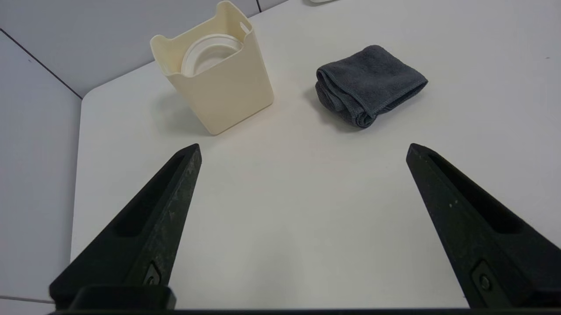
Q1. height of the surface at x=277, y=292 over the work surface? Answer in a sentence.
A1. Its height is 0.0 cm.

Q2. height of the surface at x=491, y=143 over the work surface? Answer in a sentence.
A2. It's 0.0 cm up.

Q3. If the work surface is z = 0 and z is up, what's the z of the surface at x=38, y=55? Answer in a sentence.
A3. Its height is 9.2 cm.

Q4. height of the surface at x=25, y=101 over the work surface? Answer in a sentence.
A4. Its height is 8.8 cm.

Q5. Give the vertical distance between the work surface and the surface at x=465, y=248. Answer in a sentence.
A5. It's 20.7 cm up.

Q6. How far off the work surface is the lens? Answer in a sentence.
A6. The camera is at 30.3 cm.

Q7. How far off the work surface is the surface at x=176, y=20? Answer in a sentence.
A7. Its height is 4.8 cm.

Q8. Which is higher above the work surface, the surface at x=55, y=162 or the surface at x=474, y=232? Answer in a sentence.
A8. The surface at x=474, y=232 is higher.

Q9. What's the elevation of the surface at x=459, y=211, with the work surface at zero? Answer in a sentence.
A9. It's 21.0 cm up.

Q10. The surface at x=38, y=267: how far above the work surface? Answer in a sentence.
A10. It's 3.2 cm up.

